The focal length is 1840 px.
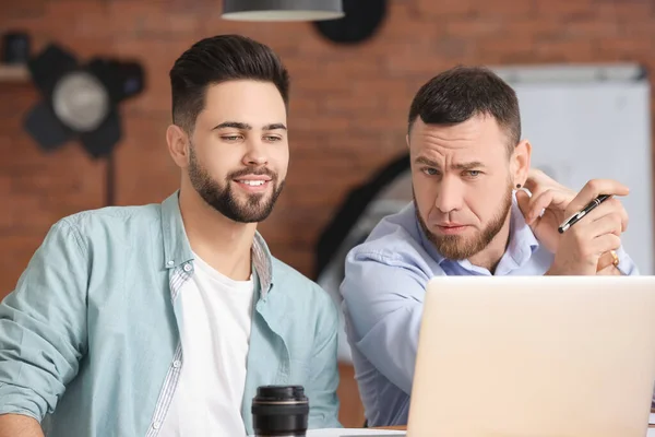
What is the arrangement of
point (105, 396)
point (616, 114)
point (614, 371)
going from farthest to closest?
point (616, 114), point (105, 396), point (614, 371)

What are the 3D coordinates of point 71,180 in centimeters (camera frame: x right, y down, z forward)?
(-129, -19, 928)

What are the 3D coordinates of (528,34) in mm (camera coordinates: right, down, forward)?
(979, -894, 8947)

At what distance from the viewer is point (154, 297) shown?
387 cm

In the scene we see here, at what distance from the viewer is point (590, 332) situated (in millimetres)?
2683

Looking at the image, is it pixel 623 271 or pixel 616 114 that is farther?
pixel 616 114

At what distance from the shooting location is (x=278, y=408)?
2542 mm

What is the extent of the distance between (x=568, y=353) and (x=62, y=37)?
6.91 metres

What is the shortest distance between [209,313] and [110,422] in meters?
0.35

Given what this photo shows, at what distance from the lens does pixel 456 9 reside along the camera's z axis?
9.00 meters

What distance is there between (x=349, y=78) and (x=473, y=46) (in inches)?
24.7

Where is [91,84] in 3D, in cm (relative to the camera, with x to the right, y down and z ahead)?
(-114, -65, 891)

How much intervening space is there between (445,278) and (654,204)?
19.7 ft

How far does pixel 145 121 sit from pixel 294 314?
5.23 metres

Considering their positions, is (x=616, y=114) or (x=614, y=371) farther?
(x=616, y=114)

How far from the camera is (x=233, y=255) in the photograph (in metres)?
4.07

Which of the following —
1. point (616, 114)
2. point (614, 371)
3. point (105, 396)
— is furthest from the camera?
point (616, 114)

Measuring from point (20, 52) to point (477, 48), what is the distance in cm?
225

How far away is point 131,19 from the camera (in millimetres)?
9213

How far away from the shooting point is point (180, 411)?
3754mm

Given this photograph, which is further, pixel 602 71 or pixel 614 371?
pixel 602 71

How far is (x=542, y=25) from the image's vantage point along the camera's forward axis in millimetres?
8947

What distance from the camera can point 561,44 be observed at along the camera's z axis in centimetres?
891
